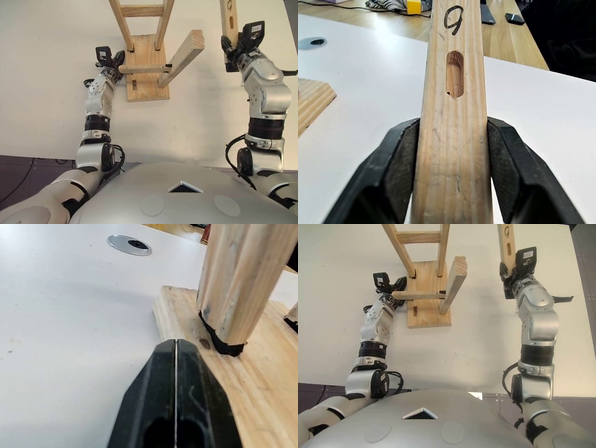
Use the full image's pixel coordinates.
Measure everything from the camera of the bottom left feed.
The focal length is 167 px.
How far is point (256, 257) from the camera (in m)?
0.082
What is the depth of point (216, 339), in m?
0.111
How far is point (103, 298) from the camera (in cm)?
14.3
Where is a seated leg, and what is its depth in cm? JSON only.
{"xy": [250, 253], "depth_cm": 8.2}
